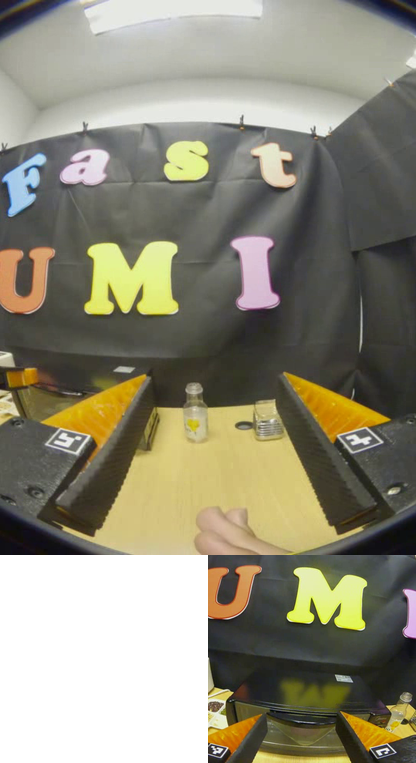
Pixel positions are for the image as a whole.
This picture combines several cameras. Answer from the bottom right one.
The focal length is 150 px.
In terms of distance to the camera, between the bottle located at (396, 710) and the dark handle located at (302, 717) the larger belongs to the bottle.
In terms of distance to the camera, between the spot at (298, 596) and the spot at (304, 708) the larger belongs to the spot at (298, 596).
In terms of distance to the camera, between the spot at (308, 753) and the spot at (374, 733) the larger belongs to the spot at (308, 753).
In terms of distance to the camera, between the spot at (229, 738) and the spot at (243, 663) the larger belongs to the spot at (243, 663).
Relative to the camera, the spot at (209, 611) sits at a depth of 501 mm.
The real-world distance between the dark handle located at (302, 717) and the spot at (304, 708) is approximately 24 mm.
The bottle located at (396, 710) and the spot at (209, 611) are 819 mm apart.
